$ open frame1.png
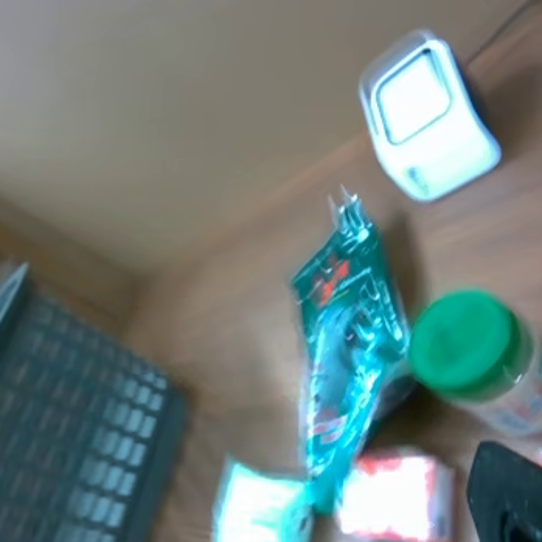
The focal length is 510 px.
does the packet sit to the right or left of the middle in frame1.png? Right.
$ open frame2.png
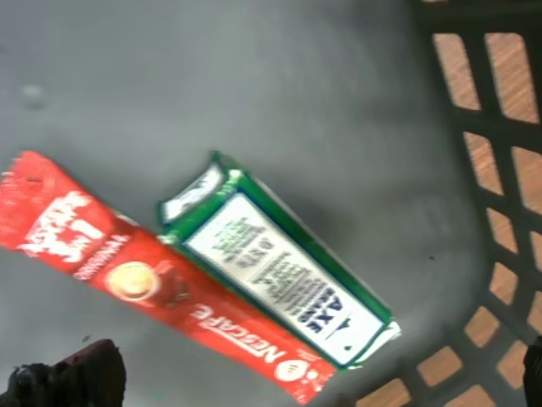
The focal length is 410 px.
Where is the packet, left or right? Left.
